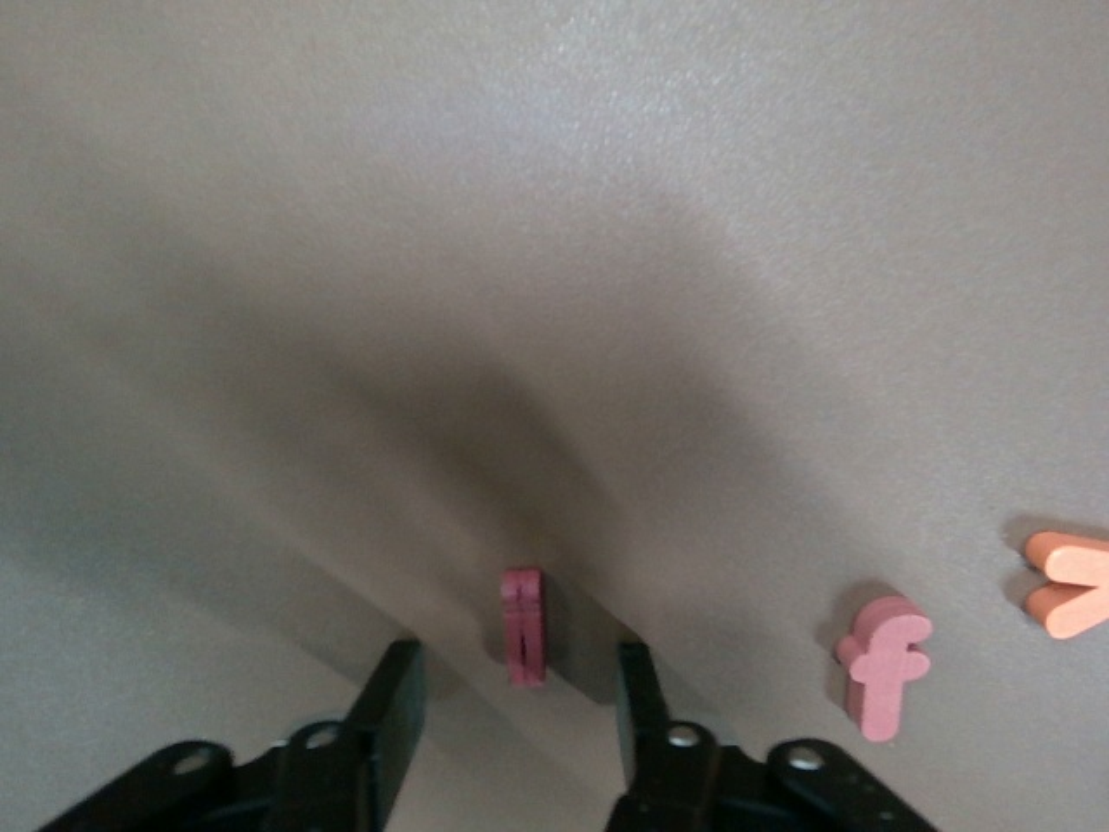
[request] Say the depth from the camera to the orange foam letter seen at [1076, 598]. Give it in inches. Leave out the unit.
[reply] 5.4
